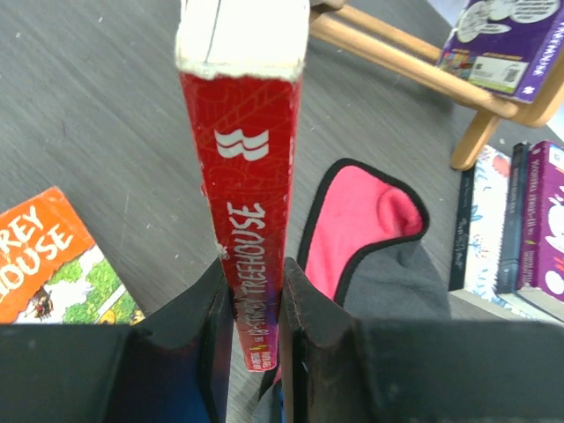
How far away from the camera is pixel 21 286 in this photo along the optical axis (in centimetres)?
24.3

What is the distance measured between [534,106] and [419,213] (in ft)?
0.513

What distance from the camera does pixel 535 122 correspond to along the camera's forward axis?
1.273ft

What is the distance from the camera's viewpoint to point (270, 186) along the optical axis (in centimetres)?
7.2

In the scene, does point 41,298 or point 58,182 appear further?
point 58,182

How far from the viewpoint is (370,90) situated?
0.469 m

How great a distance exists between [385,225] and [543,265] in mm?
160

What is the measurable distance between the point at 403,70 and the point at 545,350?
15.09 inches

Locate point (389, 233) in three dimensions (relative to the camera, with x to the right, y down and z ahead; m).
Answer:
(0.110, 0.023, 0.396)

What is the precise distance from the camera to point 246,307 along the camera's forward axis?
0.122m

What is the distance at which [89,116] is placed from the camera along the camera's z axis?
32.4 centimetres

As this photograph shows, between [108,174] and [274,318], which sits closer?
[274,318]

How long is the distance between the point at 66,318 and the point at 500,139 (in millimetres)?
557

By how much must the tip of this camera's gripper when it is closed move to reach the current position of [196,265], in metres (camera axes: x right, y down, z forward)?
(-0.063, 0.026, 0.172)

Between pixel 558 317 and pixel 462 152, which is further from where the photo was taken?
pixel 462 152

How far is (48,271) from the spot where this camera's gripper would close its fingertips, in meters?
0.182

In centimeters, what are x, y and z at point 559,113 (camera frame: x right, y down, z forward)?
(42.2, -15.0, 60.0)

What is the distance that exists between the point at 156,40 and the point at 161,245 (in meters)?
0.208

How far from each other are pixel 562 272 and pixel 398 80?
284 mm

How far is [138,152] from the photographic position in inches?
13.05

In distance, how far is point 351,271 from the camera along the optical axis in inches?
14.51

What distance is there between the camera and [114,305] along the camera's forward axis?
0.850 ft

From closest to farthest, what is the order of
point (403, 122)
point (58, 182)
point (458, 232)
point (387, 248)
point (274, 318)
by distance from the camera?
point (274, 318) → point (58, 182) → point (387, 248) → point (458, 232) → point (403, 122)

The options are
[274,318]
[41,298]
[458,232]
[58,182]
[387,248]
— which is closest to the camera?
[274,318]

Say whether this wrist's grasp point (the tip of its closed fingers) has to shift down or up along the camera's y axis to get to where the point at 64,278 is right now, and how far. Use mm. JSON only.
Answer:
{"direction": "down", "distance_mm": 26}

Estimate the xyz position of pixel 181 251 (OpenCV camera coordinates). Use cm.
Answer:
(-8.5, 3.4, 32.0)

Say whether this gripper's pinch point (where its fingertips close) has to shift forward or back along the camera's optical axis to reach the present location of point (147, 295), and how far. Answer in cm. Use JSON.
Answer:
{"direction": "forward", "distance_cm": 14.9}
